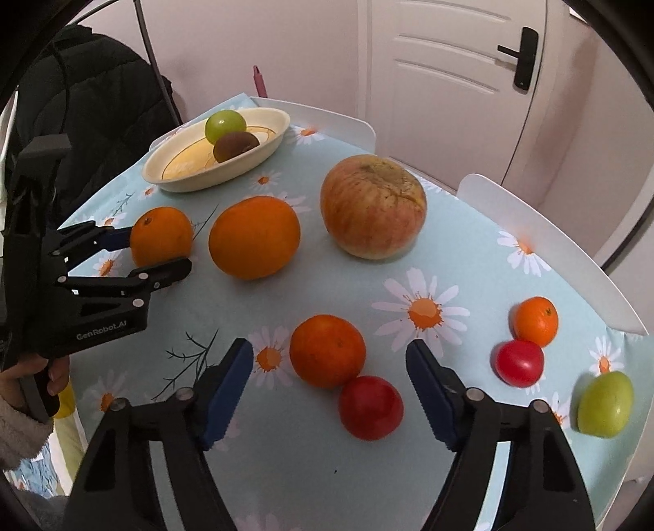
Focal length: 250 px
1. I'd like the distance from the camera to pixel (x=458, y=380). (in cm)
The depth of pixel (x=458, y=380) is 7.6 cm.
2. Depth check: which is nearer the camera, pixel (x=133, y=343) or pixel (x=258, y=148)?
Measured from the camera, the closer of pixel (x=133, y=343) and pixel (x=258, y=148) is pixel (x=133, y=343).
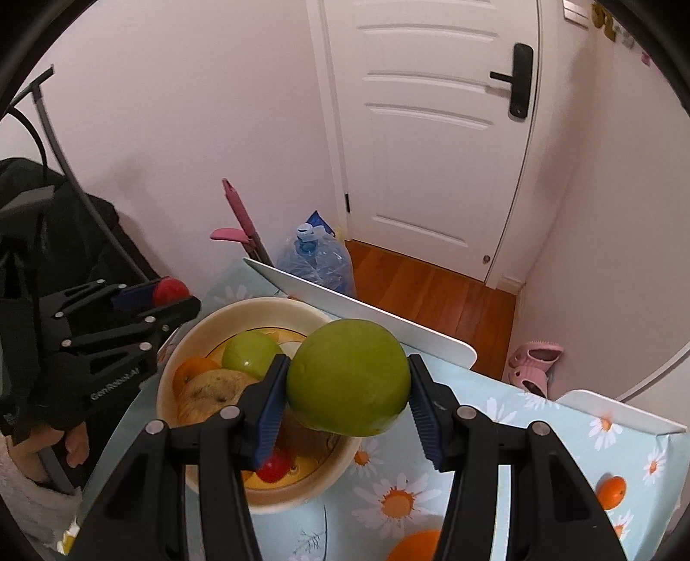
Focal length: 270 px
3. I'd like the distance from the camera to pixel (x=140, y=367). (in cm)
The depth of pixel (x=140, y=367) is 9.8 cm.
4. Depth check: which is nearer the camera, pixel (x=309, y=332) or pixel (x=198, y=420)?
Measured from the camera, the closer of pixel (x=309, y=332) and pixel (x=198, y=420) is pixel (x=198, y=420).
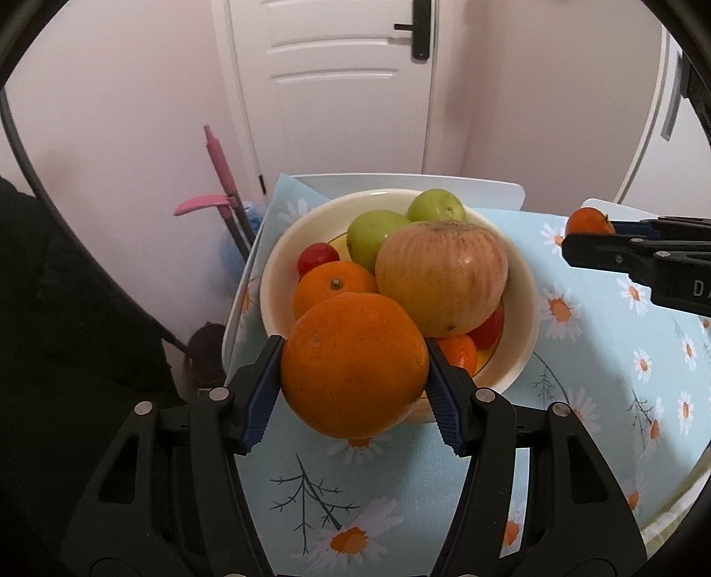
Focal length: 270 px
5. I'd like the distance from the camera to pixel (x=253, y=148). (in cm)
The depth of pixel (x=253, y=148) is 106.3 cm.
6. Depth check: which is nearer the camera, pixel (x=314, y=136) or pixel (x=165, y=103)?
Measured from the camera, the closer of pixel (x=314, y=136) and pixel (x=165, y=103) is pixel (x=165, y=103).
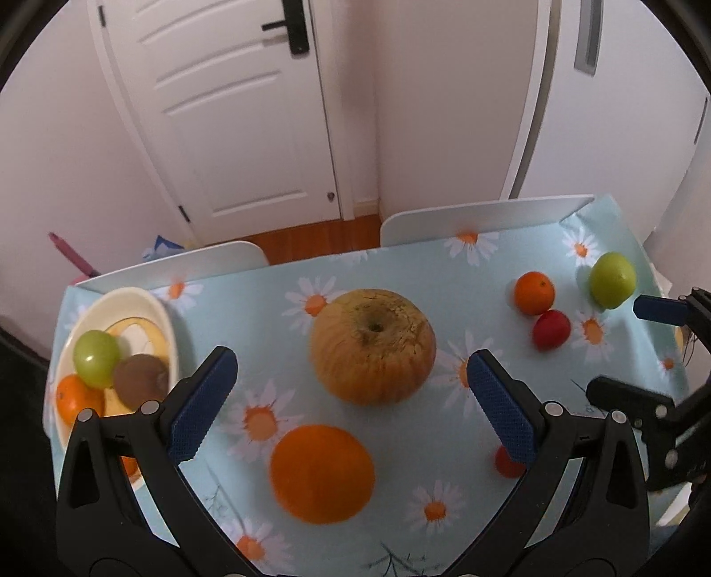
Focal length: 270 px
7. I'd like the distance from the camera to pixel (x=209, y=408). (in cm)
The depth of pixel (x=209, y=408) is 7.7 cm.
